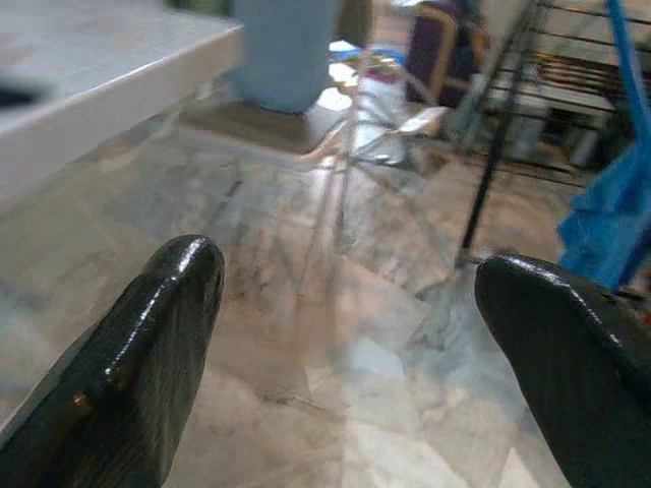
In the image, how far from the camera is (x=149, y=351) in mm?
63

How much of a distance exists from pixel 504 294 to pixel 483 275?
11mm

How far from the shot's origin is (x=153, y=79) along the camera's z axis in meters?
0.375

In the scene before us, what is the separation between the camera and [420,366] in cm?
104.1

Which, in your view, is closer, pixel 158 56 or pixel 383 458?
pixel 158 56

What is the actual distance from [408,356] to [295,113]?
686mm

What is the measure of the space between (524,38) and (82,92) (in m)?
1.187

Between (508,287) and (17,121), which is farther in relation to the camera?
(17,121)

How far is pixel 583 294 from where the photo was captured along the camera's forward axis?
0.246 feet

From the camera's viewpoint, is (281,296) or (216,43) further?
(281,296)

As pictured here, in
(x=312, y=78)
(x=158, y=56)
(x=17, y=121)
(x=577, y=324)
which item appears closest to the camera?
(x=577, y=324)

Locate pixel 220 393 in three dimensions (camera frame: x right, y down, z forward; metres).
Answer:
(-0.252, 0.335, 0.923)

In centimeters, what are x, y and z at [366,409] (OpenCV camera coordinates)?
(7.6, 37.5, 94.3)

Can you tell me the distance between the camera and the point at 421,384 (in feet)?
3.291

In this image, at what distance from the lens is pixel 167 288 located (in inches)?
2.92

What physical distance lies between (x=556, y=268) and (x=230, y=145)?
35.55 inches

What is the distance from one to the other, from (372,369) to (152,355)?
1003mm

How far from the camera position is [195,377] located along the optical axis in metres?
0.089

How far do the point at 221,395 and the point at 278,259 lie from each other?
0.444 metres

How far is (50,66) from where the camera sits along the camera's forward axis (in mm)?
348

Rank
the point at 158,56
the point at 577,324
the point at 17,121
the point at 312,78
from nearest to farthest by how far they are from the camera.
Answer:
1. the point at 577,324
2. the point at 17,121
3. the point at 158,56
4. the point at 312,78

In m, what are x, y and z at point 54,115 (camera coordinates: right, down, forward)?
(-0.197, -0.091, 0.291)

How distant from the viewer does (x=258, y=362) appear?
38.97 inches
